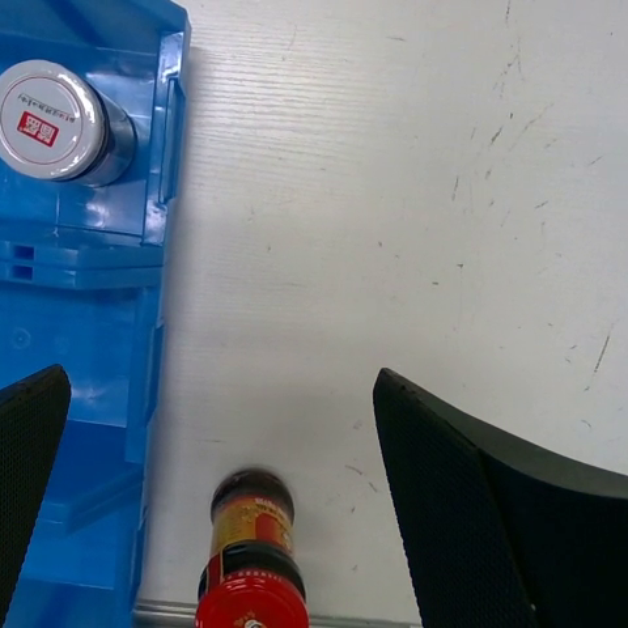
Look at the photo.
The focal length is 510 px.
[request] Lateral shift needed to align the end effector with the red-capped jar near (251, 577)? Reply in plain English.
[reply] I need to move sideways to line up with the red-capped jar near (251, 577), and the move is 12 millimetres right.
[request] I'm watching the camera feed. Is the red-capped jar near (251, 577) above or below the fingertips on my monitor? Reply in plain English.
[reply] The red-capped jar near (251, 577) appears below the fingertips in the picture.
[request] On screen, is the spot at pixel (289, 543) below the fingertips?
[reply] Yes.
